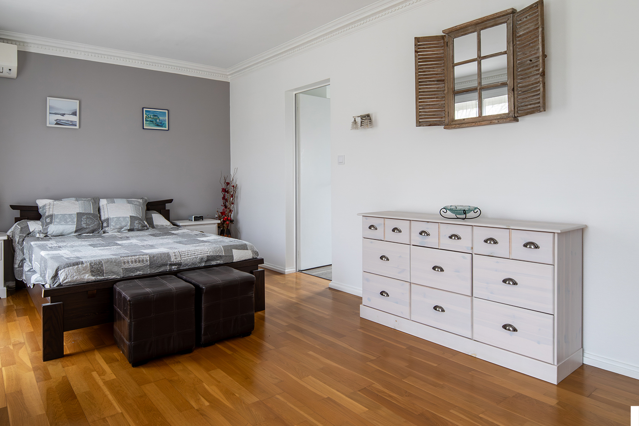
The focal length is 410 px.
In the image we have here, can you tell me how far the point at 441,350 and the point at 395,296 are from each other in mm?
531

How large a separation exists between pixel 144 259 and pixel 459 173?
254cm

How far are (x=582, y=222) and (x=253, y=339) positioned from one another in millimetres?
2340

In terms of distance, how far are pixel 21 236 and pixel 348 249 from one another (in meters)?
3.30

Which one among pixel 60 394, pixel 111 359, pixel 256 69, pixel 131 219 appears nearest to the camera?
pixel 60 394

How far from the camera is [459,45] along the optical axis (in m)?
3.26

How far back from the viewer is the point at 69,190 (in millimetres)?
4612

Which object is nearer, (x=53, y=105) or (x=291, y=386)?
(x=291, y=386)

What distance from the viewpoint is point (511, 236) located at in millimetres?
2699

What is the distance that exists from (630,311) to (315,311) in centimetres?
218

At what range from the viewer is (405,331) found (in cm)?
331

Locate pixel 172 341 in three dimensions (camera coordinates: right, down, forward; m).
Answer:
(-1.00, 0.86, 2.71)

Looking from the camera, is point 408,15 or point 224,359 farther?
point 408,15

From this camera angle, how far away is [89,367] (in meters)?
2.53

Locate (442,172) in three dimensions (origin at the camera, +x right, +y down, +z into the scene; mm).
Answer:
(984, -339, 3497)

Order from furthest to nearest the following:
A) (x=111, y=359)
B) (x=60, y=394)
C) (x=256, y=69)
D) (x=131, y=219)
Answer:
1. (x=256, y=69)
2. (x=131, y=219)
3. (x=111, y=359)
4. (x=60, y=394)

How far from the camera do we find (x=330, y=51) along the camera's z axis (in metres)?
4.39

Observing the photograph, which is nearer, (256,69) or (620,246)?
(620,246)

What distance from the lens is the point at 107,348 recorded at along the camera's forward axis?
286 cm

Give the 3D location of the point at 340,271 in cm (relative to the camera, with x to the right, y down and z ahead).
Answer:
(19, 61, 440)

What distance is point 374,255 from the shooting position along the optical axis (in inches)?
138

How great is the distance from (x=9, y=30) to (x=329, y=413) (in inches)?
191

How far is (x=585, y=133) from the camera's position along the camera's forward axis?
9.12 ft
